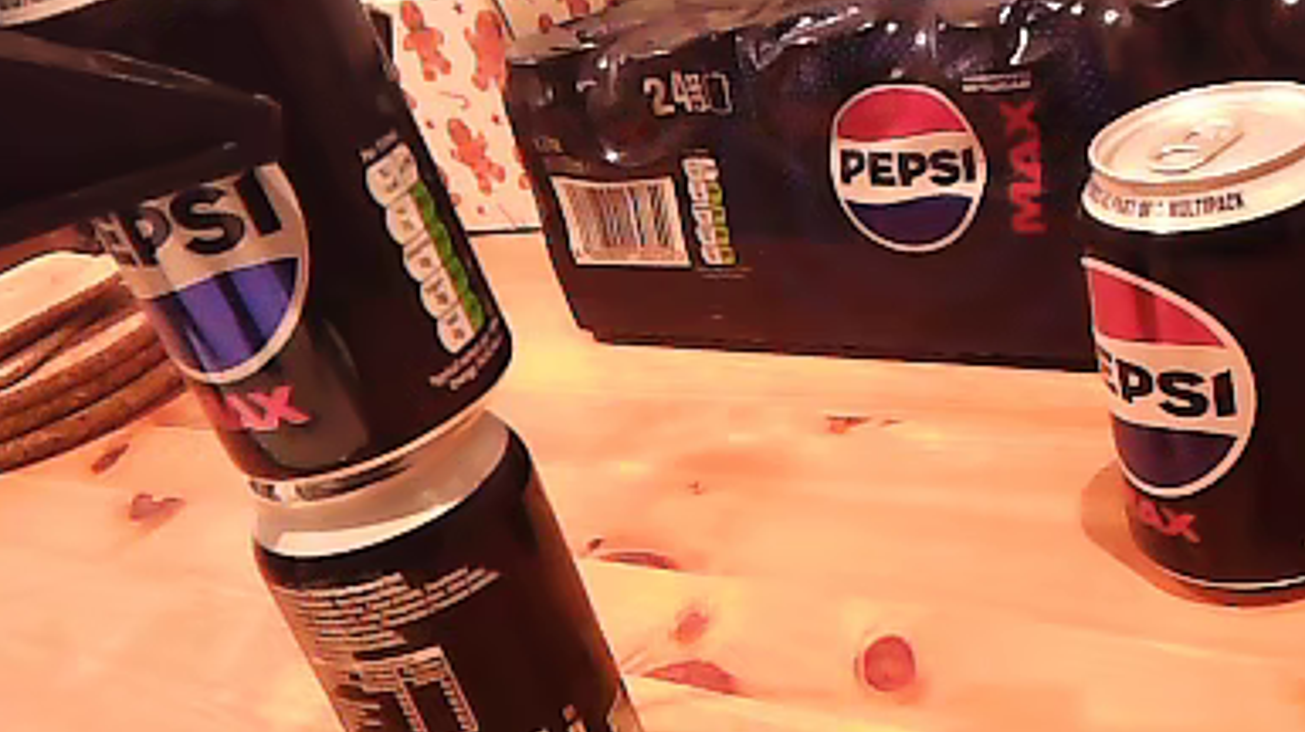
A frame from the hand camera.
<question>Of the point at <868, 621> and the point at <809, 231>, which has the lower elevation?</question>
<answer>The point at <868, 621></answer>
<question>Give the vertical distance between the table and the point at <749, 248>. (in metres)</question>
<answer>0.045 meters</answer>
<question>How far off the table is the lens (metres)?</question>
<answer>0.250 meters</answer>
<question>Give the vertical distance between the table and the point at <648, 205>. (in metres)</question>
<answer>0.062 meters</answer>
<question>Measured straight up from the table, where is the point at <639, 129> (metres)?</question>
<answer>0.091 meters</answer>
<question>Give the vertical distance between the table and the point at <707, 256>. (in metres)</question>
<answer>0.041 meters</answer>
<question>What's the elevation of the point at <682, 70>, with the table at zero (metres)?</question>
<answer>0.110 meters</answer>
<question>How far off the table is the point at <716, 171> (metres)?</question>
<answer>0.074 meters</answer>
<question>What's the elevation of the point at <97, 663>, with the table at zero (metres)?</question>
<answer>0.000 meters</answer>
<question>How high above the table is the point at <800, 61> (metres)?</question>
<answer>0.109 meters</answer>
